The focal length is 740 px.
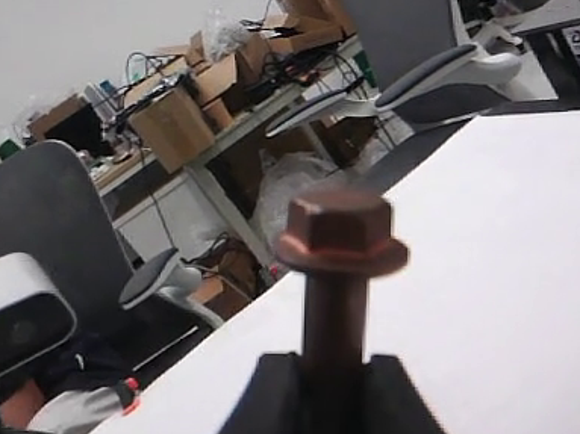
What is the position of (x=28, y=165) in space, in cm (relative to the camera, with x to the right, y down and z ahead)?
(-52.7, -10.4, 153.8)

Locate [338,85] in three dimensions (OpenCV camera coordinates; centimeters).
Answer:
(14.8, -40.3, 225.9)

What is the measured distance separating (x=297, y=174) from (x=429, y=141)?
923mm

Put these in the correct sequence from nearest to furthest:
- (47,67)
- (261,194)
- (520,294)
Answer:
(520,294)
(261,194)
(47,67)

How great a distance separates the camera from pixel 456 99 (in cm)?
163.0

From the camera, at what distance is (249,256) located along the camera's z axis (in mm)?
2478

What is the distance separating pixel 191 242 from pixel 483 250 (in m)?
2.27

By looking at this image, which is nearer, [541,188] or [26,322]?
[26,322]

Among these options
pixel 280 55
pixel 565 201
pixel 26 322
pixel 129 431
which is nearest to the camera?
pixel 26 322

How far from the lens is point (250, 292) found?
7.874 ft

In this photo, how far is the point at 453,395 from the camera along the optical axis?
0.40m

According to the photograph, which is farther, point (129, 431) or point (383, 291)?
point (129, 431)

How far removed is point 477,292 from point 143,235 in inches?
92.79

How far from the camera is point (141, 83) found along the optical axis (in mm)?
2620

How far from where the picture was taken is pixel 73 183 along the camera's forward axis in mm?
1515

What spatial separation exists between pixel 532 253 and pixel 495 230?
0.06m

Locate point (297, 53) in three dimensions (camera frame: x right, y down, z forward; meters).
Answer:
(0.024, -0.503, 2.281)

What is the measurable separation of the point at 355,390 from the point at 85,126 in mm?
3277

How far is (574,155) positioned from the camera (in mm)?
548

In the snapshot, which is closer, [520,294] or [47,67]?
[520,294]

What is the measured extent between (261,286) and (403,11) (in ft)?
3.69

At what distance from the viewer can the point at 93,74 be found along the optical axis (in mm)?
3404

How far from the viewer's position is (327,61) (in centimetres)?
224.1
